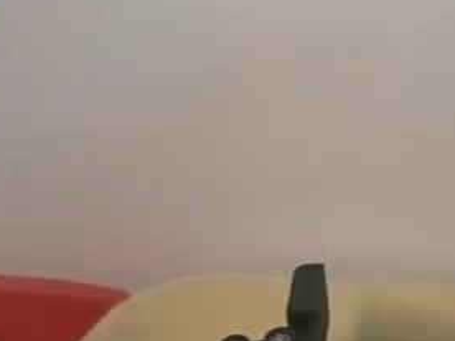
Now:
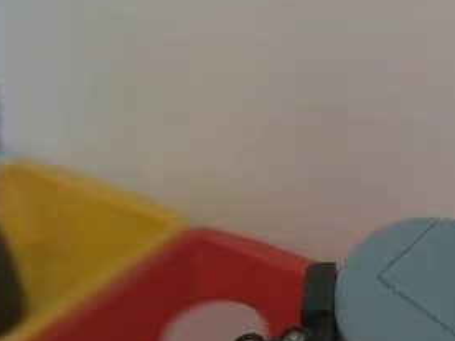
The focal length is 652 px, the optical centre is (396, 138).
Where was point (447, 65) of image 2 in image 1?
[104, 67]
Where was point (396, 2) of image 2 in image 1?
[50, 16]
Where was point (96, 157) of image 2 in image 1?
out of view
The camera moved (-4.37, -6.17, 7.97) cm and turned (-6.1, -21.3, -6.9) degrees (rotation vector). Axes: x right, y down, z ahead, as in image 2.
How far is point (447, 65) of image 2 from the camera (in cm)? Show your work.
Same point in image 1: (104, 67)
Lens distortion: small
Without the rotation = (104, 67) rotated by (6.1, 21.3, 6.9) degrees = (374, -14)
Shift in y = -14 − 65 = -79 px
Pixels from centre = -14 − 138 = -152 px
Depth = (focal length × move down − pixels from centre × move ahead) / shift = (652 × (-6.17) − (-152) × 7.97) / (-79) = (-4022.84 − (-1211.44)) / (-79) = -2811.4 / (-79) = 35.6 cm
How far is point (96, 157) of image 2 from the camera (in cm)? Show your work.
Same point in image 1: out of view, so can't triangulate
Estimated depth ≈ 56.8 cm
